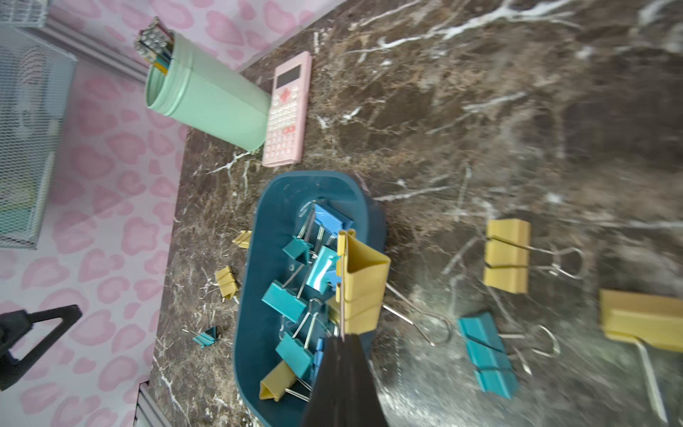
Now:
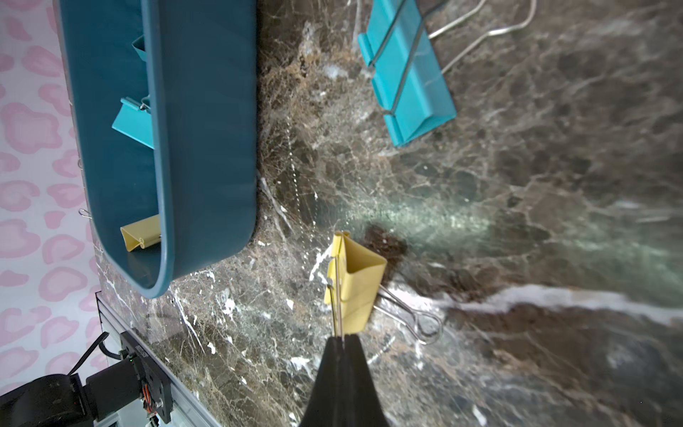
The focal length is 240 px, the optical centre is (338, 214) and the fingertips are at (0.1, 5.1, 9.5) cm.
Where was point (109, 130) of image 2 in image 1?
[259, 301]
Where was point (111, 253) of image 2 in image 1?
[247, 397]
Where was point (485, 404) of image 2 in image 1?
out of view
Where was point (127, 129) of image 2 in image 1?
[272, 302]
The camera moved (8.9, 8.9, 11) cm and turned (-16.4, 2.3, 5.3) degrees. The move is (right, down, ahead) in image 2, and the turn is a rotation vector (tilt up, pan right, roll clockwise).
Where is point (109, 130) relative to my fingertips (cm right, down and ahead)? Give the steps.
Match in image 1: (259, 301)
Lens distortion: small
Corrected for the turn = (259, 301) rotated by (16.4, -2.3, -5.3) degrees = (258, 236)
Shift in x = 258 - 109 = 149 px
Pixels from centre = 258 - 338 = -80 px
Depth = (focal length * move right - pixels from centre * move ahead) / shift = (240 * 8.9 - (-80) * 11) / 149 = (2136 - (-880)) / 149 = 3016 / 149 = 20.2 cm
Right of the camera: about -19.3 cm
Down from the camera: about -6.7 cm
Offset = (right, down, depth) - fingertips = (-19.3, -6.7, 20.2) - (0.1, 5.1, 9.5) = (-19.4, -11.8, 10.7) cm
Between the fingers? no
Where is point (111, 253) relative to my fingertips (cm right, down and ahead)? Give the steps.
Match in image 1: (247, 397)
Lens distortion: small
Corrected for the turn = (247, 397) rotated by (16.4, -2.3, -5.3) degrees = (263, 314)
Shift in x = 263 - 111 = 152 px
Pixels from centre = 263 - 338 = -75 px
Depth = (focal length * move right - pixels from centre * move ahead) / shift = (240 * 8.9 - (-75) * 11) / 152 = (2136 - (-825)) / 152 = 2961 / 152 = 19.5 cm
Right of the camera: about -18.5 cm
Down from the camera: about 3.0 cm
Offset = (right, down, depth) - fingertips = (-18.5, 3.0, 19.5) - (0.1, 5.1, 9.5) = (-18.6, -2.1, 10.0) cm
Between the fingers? no
